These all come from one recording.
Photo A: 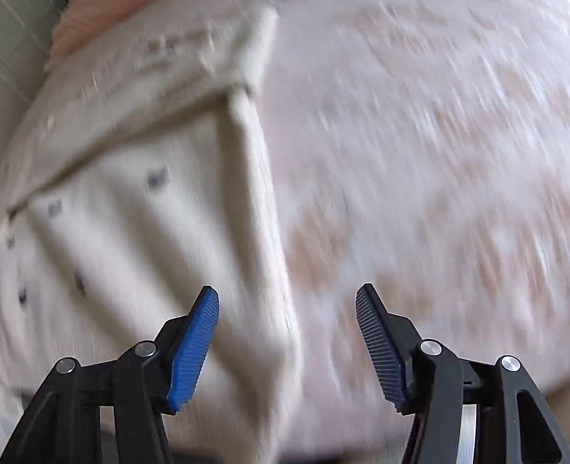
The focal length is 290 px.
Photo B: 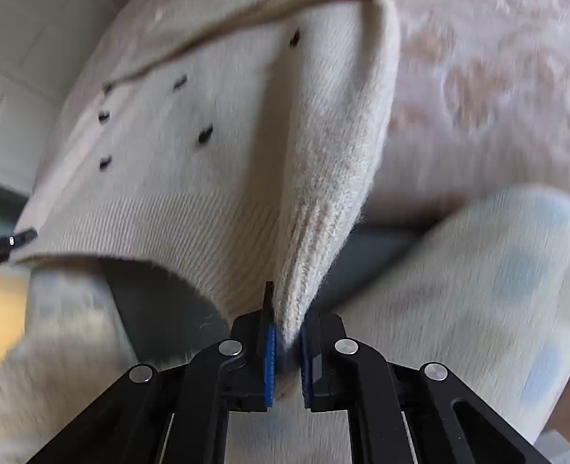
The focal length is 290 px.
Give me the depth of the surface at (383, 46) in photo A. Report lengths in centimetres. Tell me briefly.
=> 23.9 centimetres.
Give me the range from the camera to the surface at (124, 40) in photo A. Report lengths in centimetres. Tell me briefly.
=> Roughly 53.0 centimetres from the viewpoint.
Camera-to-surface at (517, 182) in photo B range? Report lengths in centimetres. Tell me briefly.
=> Roughly 15.1 centimetres from the viewpoint.
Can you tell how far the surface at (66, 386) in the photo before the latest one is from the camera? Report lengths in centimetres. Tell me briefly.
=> Somewhere near 5.4 centimetres.
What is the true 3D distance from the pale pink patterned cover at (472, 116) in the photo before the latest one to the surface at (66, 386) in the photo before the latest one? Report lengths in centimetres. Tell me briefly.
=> Best guess: 27.3 centimetres.
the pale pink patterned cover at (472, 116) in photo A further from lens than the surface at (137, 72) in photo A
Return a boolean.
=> False
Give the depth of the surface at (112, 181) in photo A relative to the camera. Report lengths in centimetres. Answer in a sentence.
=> The surface at (112, 181) in photo A sits about 25.6 centimetres away.
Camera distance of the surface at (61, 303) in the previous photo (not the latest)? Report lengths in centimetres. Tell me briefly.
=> Estimated at 21.9 centimetres.
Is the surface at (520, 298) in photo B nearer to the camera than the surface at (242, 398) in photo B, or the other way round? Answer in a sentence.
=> Pretty sure it's the surface at (242, 398) in photo B.
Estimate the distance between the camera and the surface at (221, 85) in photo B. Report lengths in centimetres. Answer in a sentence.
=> That's 25.6 centimetres.
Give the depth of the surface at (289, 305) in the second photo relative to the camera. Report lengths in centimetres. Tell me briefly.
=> Somewhere near 10.9 centimetres.
